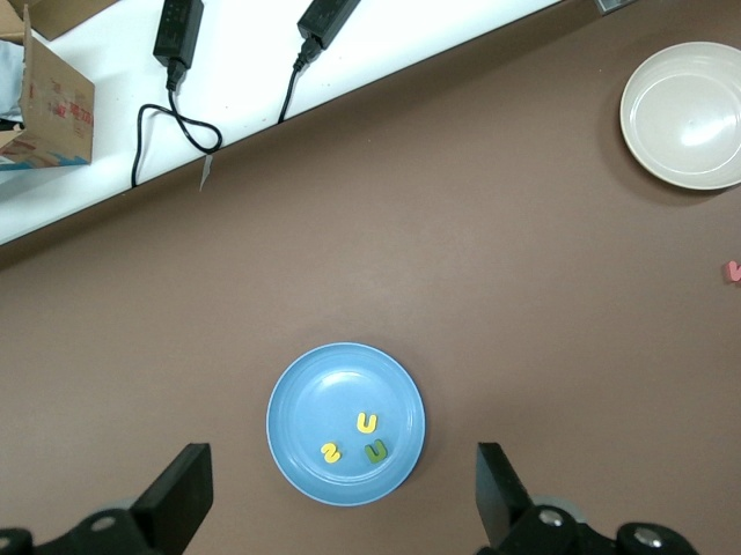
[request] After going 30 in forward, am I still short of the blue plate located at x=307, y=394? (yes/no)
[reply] no
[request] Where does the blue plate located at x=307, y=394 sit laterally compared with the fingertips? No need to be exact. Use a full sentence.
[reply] Compared with the fingertips, the blue plate located at x=307, y=394 sits off to the side by 8 cm to the left.
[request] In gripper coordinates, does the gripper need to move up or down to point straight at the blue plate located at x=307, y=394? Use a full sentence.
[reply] To aim directly at the blue plate located at x=307, y=394, the end effector must shift, in its own frame, down.
